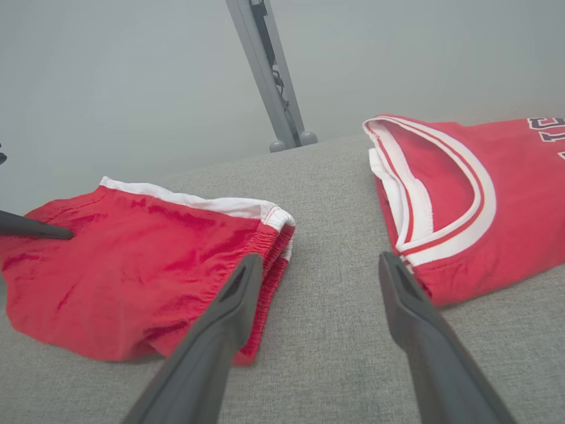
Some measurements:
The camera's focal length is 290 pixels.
Question: Is the grey metal post at pixel (267, 70) or the shorts at pixel (134, 258) the nearer one? Tell me briefly.
Answer: Looks like the shorts.

Question: What's the camera's distance to the spot at pixel (399, 158)? Tell me briefly.
Answer: Looks like 237 millimetres.

Question: What's the camera's distance to the spot at pixel (559, 272)? Tell me briefly.
Answer: Maybe 153 millimetres.

Question: Say the depth of the spot at pixel (375, 19). Answer in a sentence.
Answer: It's about 517 millimetres away.

